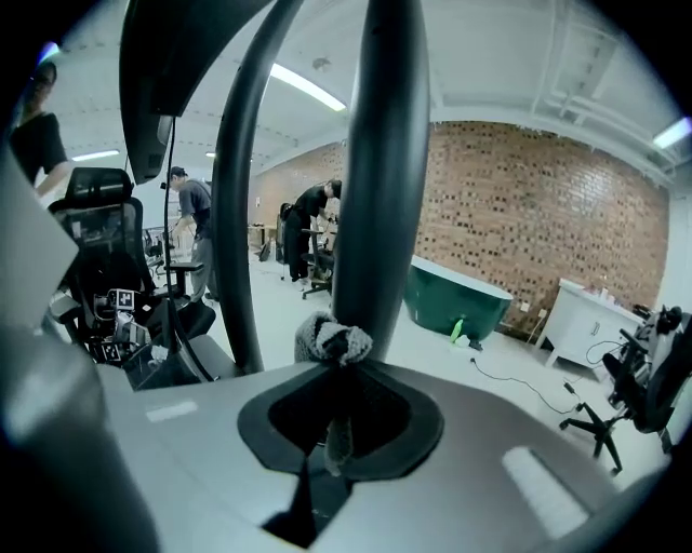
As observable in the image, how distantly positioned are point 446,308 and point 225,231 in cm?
165.2

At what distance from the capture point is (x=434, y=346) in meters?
1.283

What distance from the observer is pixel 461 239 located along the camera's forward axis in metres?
1.684

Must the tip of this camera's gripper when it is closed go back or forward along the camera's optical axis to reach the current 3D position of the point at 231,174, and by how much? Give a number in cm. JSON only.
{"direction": "forward", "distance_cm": 4.8}

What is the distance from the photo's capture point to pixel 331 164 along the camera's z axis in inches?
102.62

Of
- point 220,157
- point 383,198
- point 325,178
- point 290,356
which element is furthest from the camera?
point 325,178

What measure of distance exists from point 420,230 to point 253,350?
218.1cm

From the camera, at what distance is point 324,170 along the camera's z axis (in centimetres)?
270.2

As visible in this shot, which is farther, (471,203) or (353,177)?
(471,203)

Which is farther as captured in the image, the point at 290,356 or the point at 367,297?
the point at 290,356

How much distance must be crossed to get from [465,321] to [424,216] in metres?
1.340

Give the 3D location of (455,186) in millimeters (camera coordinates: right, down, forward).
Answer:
(1296, -1083, 1592)

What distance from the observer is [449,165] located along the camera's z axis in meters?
1.575

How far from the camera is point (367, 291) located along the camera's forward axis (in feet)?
0.279

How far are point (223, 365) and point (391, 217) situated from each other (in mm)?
344

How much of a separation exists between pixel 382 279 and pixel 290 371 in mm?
71

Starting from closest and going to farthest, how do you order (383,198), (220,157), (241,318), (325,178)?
(383,198), (220,157), (241,318), (325,178)

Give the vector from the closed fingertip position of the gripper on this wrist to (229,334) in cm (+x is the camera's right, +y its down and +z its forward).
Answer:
(-18.2, 4.0, 11.6)

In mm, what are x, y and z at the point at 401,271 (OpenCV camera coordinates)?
(29, -3, 85)

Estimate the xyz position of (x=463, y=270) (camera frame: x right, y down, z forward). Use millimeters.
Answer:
(1396, -76, 1723)

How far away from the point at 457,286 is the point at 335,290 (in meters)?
1.529

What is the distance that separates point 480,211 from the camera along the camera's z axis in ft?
4.873

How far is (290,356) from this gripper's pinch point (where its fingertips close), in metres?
1.189

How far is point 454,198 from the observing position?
5.362 ft

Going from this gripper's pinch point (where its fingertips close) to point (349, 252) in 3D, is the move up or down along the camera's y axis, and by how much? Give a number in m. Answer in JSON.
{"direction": "up", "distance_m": 0.066}

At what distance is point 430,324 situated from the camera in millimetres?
1500

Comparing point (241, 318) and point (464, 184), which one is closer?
point (241, 318)
